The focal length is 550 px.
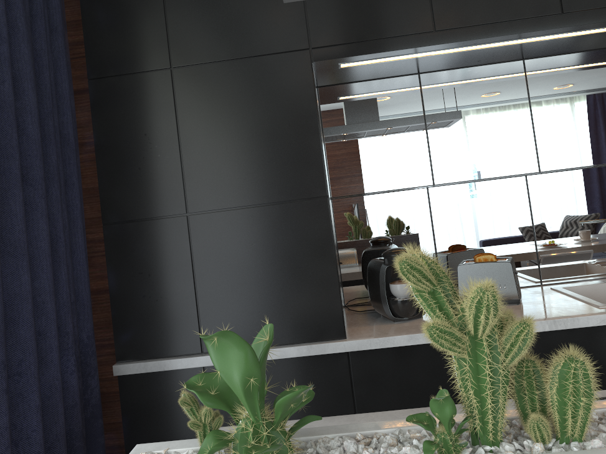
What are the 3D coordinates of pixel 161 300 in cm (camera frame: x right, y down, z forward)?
(-57, 29, 224)

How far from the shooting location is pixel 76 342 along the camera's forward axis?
2.06 m

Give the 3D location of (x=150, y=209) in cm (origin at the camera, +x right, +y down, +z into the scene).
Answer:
(-62, -7, 223)

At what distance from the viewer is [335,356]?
2.21 metres

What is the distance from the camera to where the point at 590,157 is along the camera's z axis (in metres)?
2.57

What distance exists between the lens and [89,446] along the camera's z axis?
2167mm

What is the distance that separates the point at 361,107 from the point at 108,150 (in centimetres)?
118

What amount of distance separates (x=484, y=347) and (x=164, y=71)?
73.3 inches

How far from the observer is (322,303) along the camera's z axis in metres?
2.20

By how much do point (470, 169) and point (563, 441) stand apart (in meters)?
2.02

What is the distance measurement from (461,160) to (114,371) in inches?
70.3

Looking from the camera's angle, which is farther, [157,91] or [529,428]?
[157,91]

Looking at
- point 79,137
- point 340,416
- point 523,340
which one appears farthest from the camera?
point 79,137

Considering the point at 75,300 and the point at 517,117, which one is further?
the point at 517,117

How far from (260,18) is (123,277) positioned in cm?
119

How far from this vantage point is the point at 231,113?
2190mm

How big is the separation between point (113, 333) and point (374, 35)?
1.59 metres

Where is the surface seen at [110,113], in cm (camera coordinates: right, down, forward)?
(-79, -47, 222)

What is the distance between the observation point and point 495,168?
2600mm

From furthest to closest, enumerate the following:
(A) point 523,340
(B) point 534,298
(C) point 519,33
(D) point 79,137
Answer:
(B) point 534,298 > (D) point 79,137 > (C) point 519,33 > (A) point 523,340

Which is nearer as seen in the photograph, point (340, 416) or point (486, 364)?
point (486, 364)

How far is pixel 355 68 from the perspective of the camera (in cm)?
234

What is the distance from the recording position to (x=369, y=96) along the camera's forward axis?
2.62 meters
